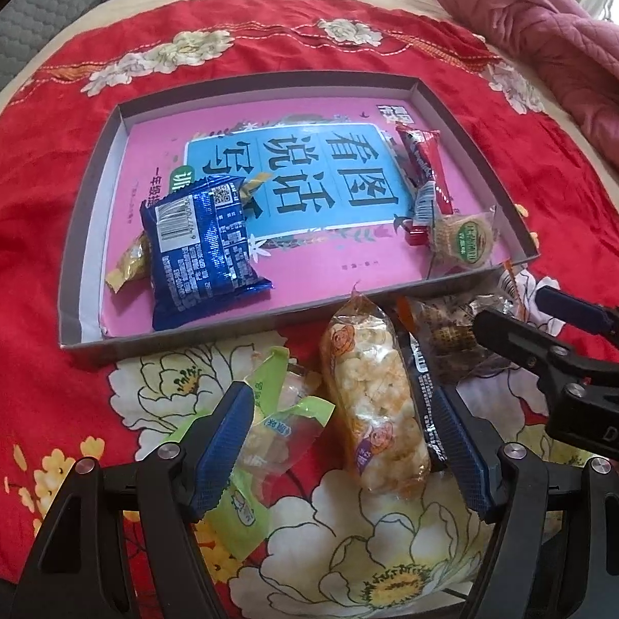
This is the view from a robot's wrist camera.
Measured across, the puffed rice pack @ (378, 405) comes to 33 mm.
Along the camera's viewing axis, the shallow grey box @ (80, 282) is 142 mm out.
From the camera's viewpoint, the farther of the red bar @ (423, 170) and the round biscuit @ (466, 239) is the red bar.
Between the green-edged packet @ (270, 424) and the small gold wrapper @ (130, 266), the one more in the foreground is the green-edged packet.
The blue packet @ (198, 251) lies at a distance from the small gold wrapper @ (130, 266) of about 43 mm.
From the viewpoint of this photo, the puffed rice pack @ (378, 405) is 129 mm away.
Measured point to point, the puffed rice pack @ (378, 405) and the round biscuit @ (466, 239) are 114 mm apart.
